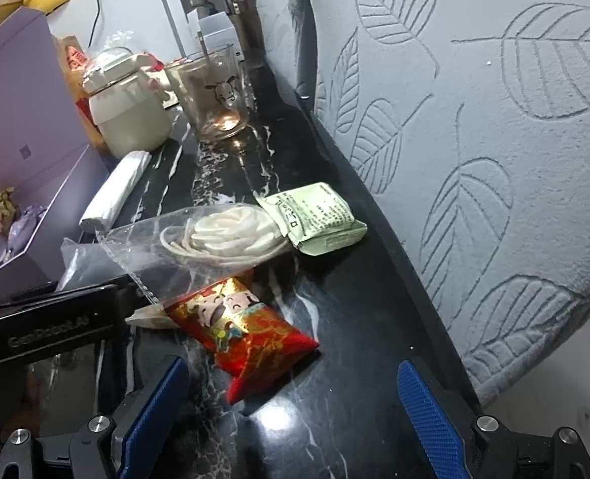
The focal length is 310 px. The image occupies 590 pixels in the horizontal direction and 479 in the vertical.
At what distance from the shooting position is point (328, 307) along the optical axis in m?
0.174

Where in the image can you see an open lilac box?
(26, 130)

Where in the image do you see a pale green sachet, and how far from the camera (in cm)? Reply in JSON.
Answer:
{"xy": [312, 221], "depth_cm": 19.5}

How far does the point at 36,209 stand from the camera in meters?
0.337

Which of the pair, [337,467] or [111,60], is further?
[111,60]

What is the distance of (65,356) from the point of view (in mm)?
180

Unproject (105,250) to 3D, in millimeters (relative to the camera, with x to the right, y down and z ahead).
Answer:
(-98, 4, 141)

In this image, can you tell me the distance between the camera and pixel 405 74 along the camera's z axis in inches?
9.55

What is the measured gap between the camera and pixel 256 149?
328mm

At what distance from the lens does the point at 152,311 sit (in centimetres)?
17.0

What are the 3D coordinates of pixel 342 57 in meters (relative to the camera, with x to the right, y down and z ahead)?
(0.055, -0.218, 0.324)

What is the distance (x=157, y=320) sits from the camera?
0.173m

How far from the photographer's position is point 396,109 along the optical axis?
0.263 m

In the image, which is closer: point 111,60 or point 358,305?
point 358,305

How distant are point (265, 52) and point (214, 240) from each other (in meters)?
0.802

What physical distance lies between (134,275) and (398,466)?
150mm

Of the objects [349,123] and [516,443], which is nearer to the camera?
[516,443]

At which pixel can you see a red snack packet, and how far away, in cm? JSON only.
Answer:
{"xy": [249, 331], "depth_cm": 13.6}

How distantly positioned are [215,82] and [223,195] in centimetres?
14.3

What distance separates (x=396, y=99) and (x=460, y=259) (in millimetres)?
161
